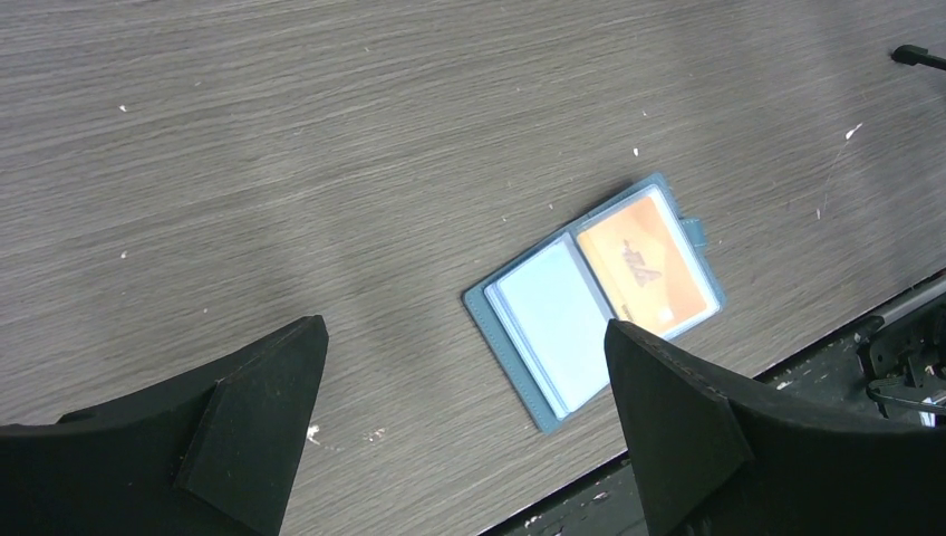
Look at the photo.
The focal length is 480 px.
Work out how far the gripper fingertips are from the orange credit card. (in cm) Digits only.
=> 19.5
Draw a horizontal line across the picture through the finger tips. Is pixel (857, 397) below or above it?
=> below
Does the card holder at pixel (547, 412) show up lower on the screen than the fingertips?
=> yes
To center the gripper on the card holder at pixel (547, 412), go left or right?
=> right
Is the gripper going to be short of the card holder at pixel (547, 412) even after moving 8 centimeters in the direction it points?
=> no
